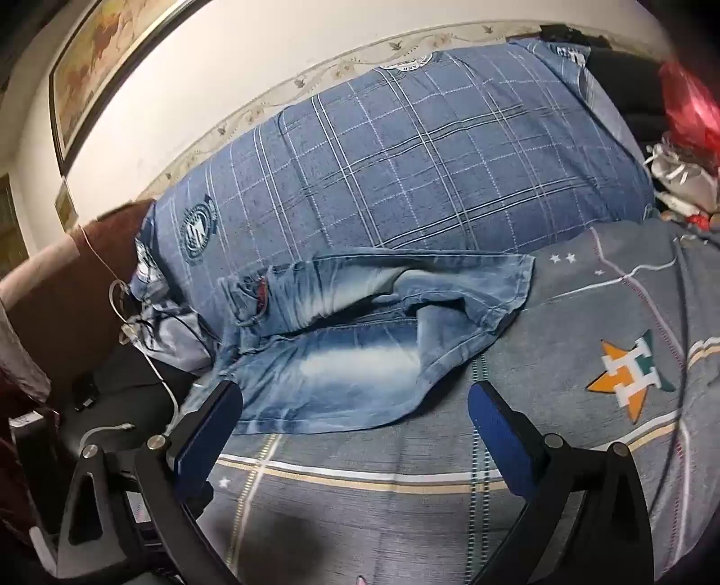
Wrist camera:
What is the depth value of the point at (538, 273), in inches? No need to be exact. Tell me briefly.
Along the camera's viewing axis, the point at (538, 273) is 13 in out.
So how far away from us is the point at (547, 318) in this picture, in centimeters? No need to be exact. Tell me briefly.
The point at (547, 318) appears at a camera distance of 27 cm.
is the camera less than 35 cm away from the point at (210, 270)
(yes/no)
no
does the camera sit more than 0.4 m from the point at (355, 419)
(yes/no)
no
